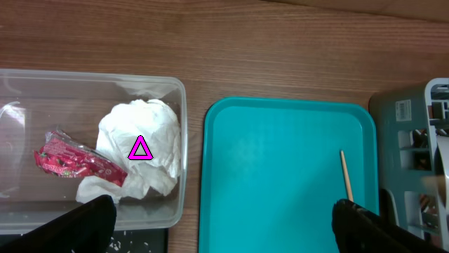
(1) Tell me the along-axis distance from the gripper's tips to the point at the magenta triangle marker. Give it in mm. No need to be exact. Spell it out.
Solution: two hundred twenty-four millimetres
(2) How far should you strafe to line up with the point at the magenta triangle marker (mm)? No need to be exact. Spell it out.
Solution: left by one hundred twenty-seven millimetres
